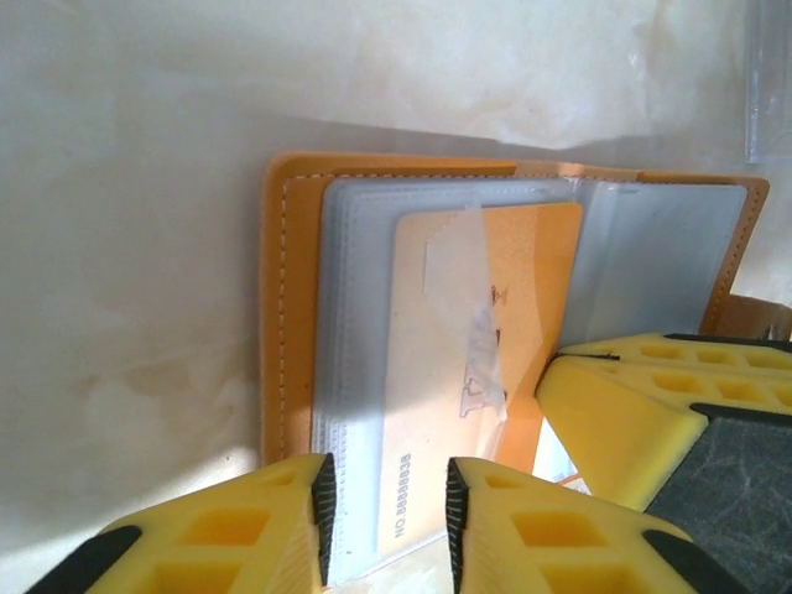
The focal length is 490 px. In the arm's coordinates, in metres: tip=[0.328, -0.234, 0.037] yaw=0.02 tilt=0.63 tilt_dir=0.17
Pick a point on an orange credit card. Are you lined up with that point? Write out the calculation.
Orange credit card: pixel (477, 323)
Going straight down, the gripper lands at: (360, 447)
Gap right in the image: about 0.031 m
Gap up in the image: about 0.021 m
Image right, in the arm's axes = (cos(yaw), sin(yaw)) = (cos(0.02), sin(0.02)) = (1.000, 0.020)
Image up, in the arm's axes = (-sin(yaw), cos(yaw)) = (-0.020, 1.000)
Move = gap right * image right + gap up * image up = 0.031 * (1.000, 0.020) + 0.021 * (-0.020, 1.000) = (0.031, 0.022) m
Target = tip + move = (0.328, -0.234) + (0.031, 0.022) = (0.359, -0.212) m
Length of the move = sqrt(0.031^2 + 0.022^2) = 0.038 m
Lined up (within 0.02 m)? 0.038 >= 0.02, so no
